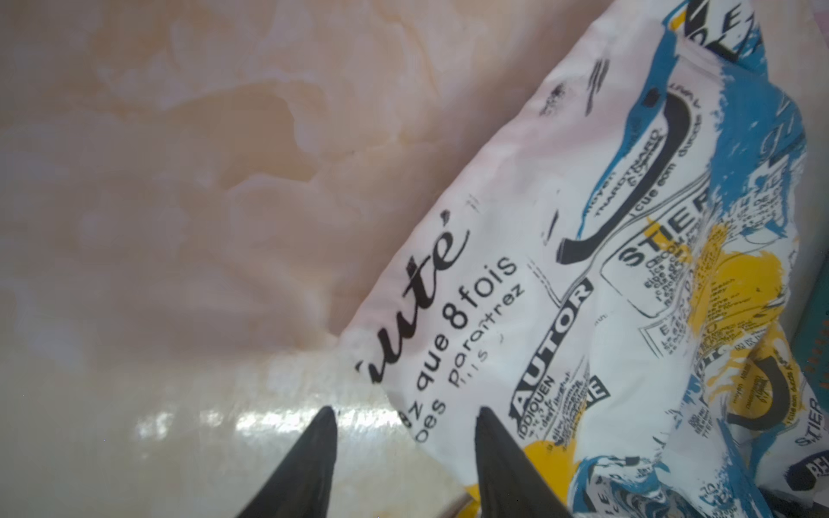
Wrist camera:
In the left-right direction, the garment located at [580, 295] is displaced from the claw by 8.3 centimetres to the right.
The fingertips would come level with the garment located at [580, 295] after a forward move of 5.1 centimetres.
